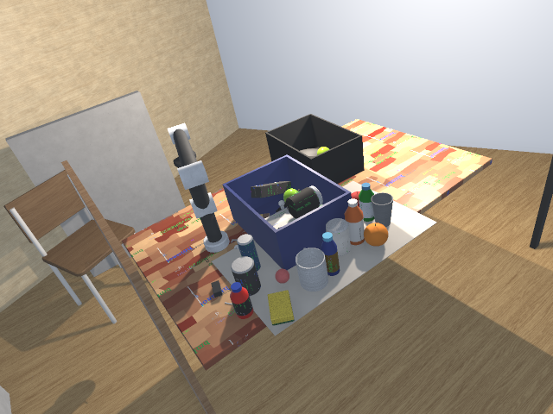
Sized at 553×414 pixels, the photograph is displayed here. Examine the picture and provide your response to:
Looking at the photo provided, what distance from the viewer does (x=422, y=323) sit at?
2.041m

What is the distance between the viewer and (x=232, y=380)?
6.474 feet

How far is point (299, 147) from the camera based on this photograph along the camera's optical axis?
1.941 metres

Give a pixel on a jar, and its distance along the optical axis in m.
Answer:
[304, 202], 1.311 m

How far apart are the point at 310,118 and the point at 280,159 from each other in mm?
438

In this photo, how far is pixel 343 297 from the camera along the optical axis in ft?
7.455

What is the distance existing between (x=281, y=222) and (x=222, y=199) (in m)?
0.446

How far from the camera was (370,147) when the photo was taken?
185.6cm

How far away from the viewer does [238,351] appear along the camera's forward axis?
6.913 ft

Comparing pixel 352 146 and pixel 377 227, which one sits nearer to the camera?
pixel 377 227

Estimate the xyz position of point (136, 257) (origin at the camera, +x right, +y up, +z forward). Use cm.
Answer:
(-54.5, -19.6, 149.8)

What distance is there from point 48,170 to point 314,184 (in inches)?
71.86

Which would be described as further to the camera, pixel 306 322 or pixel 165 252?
pixel 306 322

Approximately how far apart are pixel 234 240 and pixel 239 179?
9.32 inches

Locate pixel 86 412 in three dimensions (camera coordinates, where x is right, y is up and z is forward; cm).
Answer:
(-97.2, -105.6, 197.8)

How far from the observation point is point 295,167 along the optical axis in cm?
154.5

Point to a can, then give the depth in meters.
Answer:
[340, 235], 1.236 meters

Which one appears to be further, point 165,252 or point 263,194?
point 165,252

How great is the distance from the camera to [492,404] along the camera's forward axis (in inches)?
65.22

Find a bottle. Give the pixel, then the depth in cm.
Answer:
(330, 254), 117.4 cm
